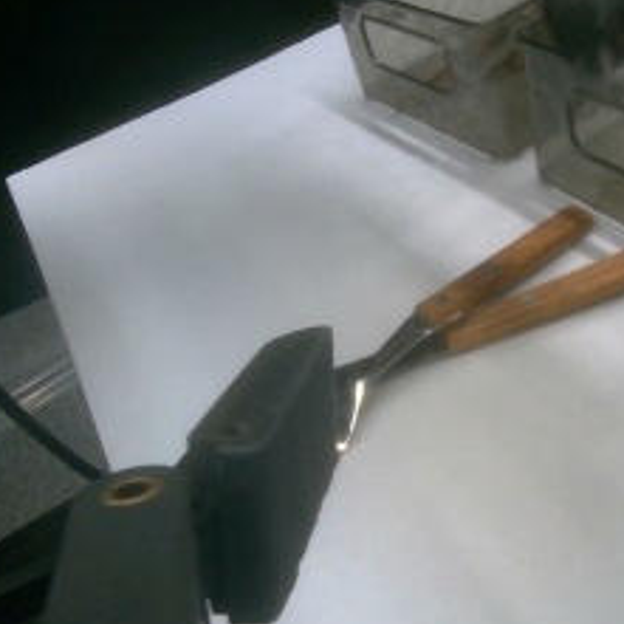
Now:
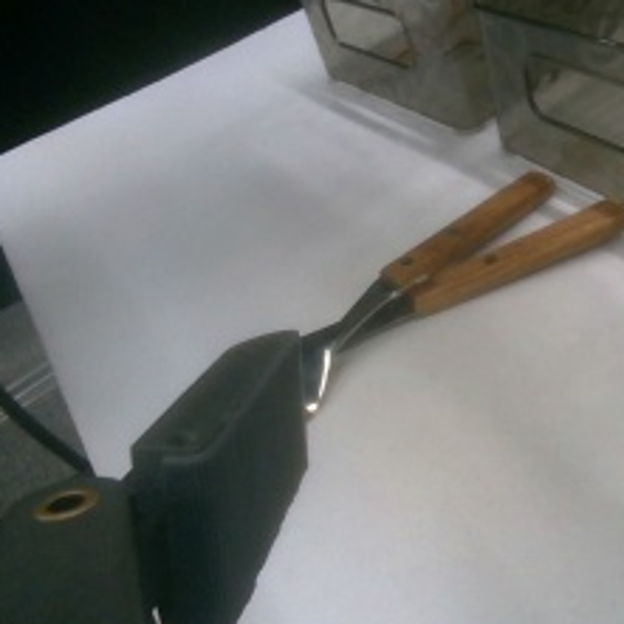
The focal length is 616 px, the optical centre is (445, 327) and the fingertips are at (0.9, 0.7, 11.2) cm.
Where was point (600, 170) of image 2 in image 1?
out of view
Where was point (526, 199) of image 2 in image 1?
[564, 235]
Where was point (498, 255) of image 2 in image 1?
[534, 295]
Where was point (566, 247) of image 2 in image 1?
[604, 288]
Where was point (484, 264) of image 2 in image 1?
[519, 303]
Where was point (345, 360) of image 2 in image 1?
[376, 396]
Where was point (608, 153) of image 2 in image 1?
out of view
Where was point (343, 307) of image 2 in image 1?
[376, 341]
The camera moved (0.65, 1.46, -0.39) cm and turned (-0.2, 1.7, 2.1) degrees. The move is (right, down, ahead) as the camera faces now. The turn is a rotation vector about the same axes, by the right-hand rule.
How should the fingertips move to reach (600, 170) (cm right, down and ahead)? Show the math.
In image 1: out of view, so can't triangulate
Depth by eye ≈ 27.2 cm
Right of the camera = (x - centre x) × depth / focal length = (600 - 445) × 27.2 / 616 = 6.8 cm
Down from the camera = (y - centre y) × depth / focal length = (170 - 327) × 27.2 / 616 = -6.9 cm
From the fingertips = (right, down, depth) - fingertips = (6.8, -6.9, 27.2) - (0.9, 0.7, 11.2) = (5.9, -7.6, 16.0) cm
Would the fingertips close on that exact spot? no
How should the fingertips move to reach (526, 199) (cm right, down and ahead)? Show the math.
In image 1: (564, 235)
Lens distortion: small
With the camera's turn undone = (564, 235) rotated by (0.2, -1.7, -2.1) degrees = (542, 229)
Shift in y = 229 - 199 = 30 px
Pixels from centre = 229 - 327 = -98 px
Depth = (focal length × move down - pixels from centre × move ahead) / shift = (616 × 1.46 - (-98) × (-0.39)) / 30 = (899.36 - 38.22) / 30 = 861.14 / 30 = 28.7 cm
Right of the camera = (x - centre x) × depth / focal length = (526 - 445) × 28.7 / 616 = 3.8 cm
Down from the camera = (y - centre y) × depth / focal length = (199 - 327) × 28.7 / 616 = -6.0 cm
From the fingertips = (right, down, depth) - fingertips = (3.8, -6.0, 28.7) - (0.9, 0.7, 11.2) = (2.9, -6.7, 17.5) cm
Would the fingertips close on that exact spot? no
